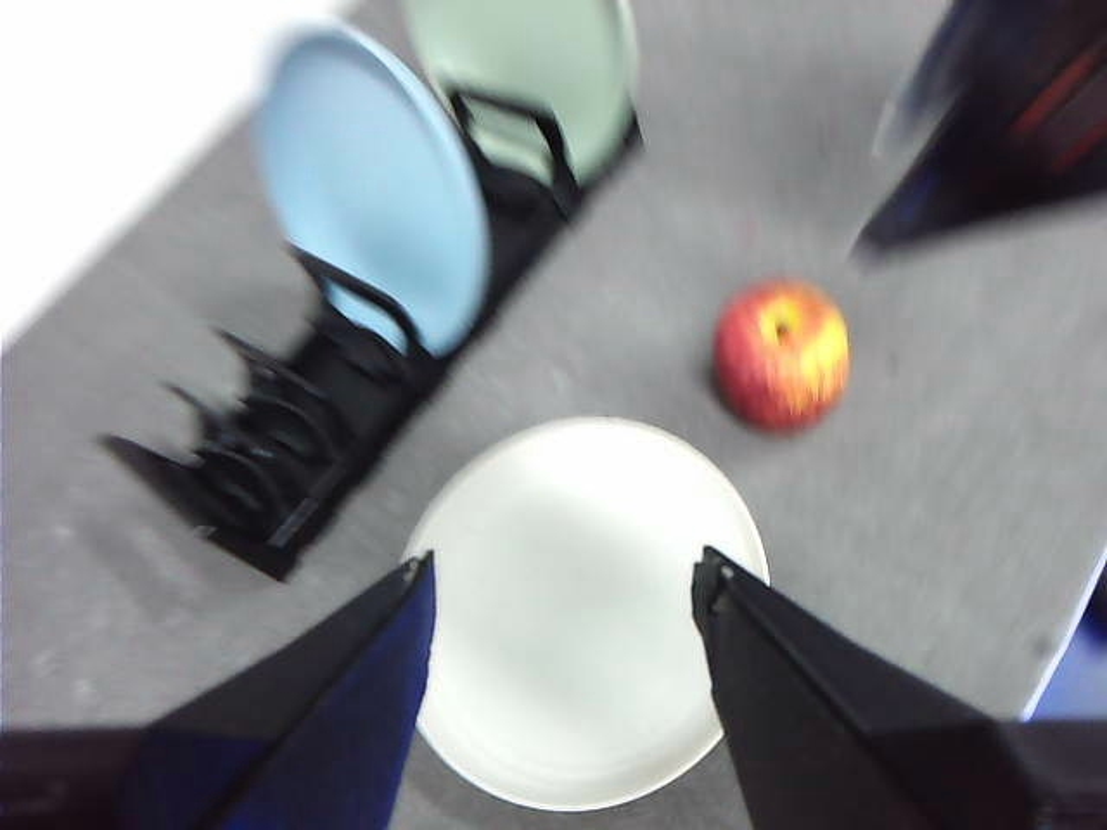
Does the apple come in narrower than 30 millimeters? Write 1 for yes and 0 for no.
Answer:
0
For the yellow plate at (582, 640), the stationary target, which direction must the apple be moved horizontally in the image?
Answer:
Left
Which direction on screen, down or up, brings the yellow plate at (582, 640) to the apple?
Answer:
Up
